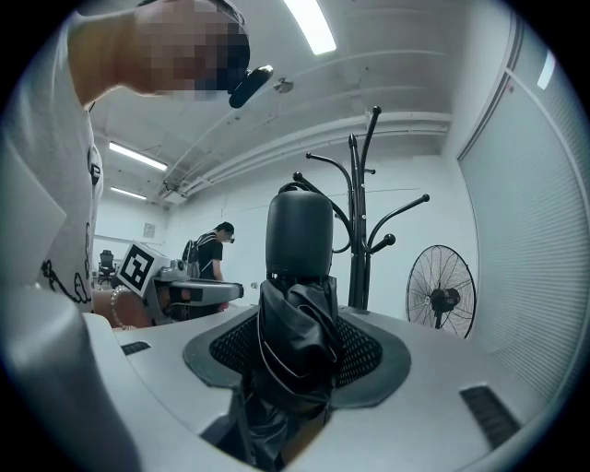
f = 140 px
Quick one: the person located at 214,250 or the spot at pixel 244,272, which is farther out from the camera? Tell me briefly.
The spot at pixel 244,272 is further.
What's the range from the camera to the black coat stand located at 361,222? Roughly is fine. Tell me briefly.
Roughly 0.3 m from the viewpoint.
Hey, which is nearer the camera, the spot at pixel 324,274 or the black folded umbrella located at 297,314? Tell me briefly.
The black folded umbrella located at 297,314 is closer.
